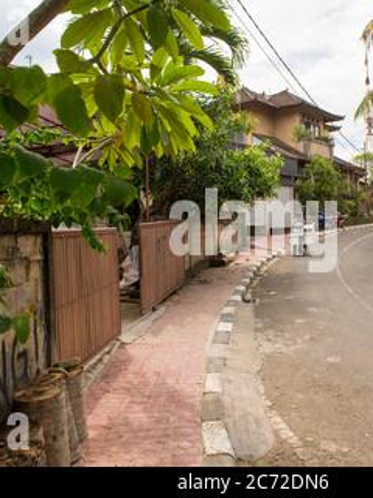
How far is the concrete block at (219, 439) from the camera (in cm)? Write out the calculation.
Opposite edges: (217, 420), (217, 455)
Physical span ~ 29.7 cm
Apparent span = 455 - 420 = 35 px
Focal length ~ 540 px
Distance from the camera = focal length * physical span / apparent span = 540 * 29.7 / 35 = 458.2 cm
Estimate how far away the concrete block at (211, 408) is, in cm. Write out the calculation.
Opposite edges: (211, 393), (211, 420)
Physical span ~ 28.5 cm
Apparent span = 420 - 393 = 27 px
Distance from the camera = focal length * physical span / apparent span = 540 * 28.5 / 27 = 570.0 cm
